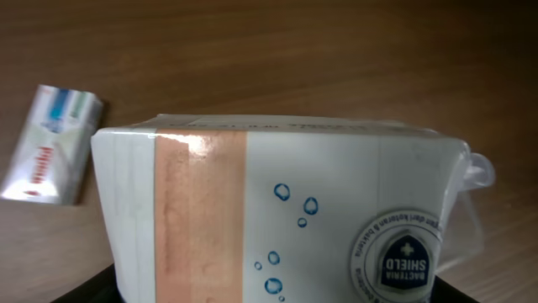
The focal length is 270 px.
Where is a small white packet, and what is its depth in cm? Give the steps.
Location: (50, 144)
Endpoints: (37, 202), (69, 89)
Apparent size = √((69 − 37)² + (202 − 89)²) = 117 px
True size ≈ 11.7 cm
Distance from the camera = focal length × true size / apparent size = 270 × 11.7 / 117 = 27.0 cm
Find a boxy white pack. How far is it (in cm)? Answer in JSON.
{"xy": [277, 220], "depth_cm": 6.0}
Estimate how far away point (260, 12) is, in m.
0.400
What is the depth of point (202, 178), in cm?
6.0
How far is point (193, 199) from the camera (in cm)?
6.1
